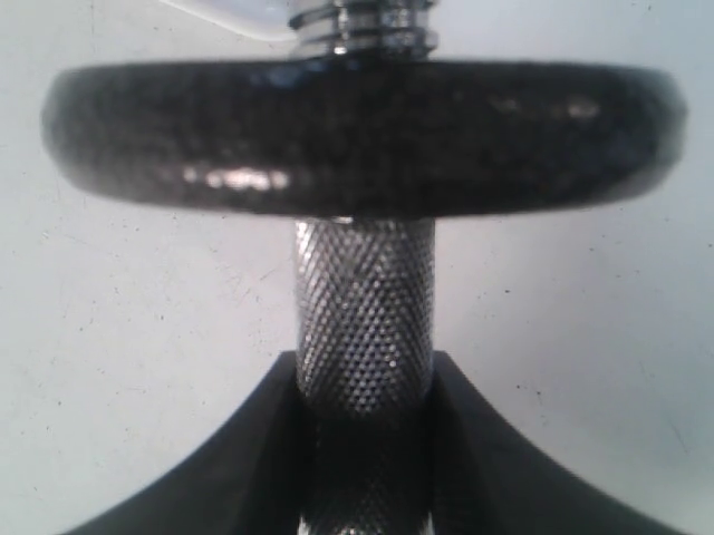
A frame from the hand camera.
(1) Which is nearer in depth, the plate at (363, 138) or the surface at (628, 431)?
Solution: plate at (363, 138)
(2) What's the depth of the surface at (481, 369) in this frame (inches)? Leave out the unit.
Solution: 6.9
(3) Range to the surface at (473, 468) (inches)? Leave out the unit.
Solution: 2.9
